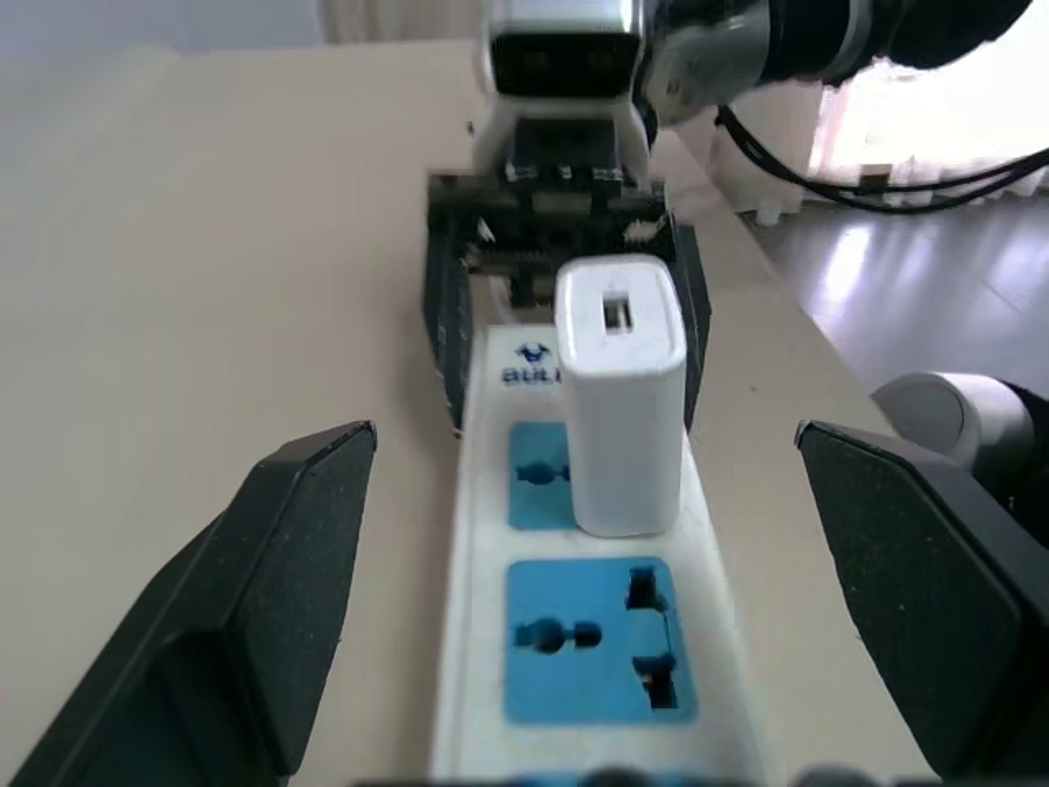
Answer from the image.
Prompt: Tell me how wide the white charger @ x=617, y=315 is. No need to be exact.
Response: 22 millimeters

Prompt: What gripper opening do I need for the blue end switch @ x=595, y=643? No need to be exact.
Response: 32 millimeters

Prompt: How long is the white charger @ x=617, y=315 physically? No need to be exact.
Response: 57 millimeters

